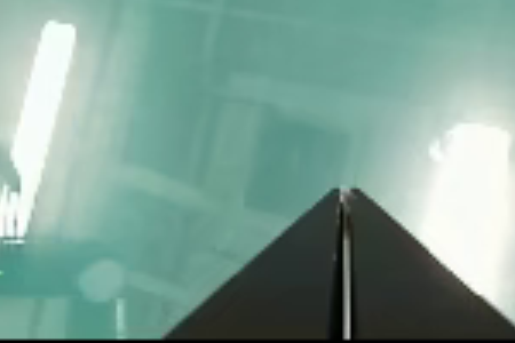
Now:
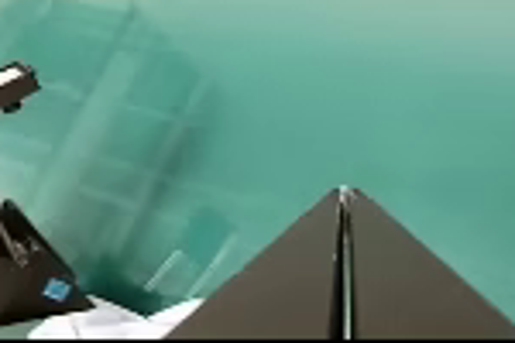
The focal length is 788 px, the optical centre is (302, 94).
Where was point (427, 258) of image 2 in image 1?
on the gripper
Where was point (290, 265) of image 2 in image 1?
on the gripper
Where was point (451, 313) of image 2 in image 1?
on the gripper
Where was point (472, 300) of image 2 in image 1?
on the gripper
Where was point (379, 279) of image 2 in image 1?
on the gripper
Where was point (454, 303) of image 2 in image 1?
on the gripper
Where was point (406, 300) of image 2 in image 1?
on the gripper
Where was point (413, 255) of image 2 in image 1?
on the gripper
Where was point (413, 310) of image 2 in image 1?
on the gripper
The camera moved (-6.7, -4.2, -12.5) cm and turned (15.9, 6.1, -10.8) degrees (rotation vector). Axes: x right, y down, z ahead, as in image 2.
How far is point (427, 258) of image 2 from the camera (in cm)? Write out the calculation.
Same point in image 1: it moves with the camera, so can't triangulate
Estimated depth ≈ 13.3 cm
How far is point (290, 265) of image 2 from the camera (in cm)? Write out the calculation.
Same point in image 1: it moves with the camera, so can't triangulate
Estimated depth ≈ 12.8 cm
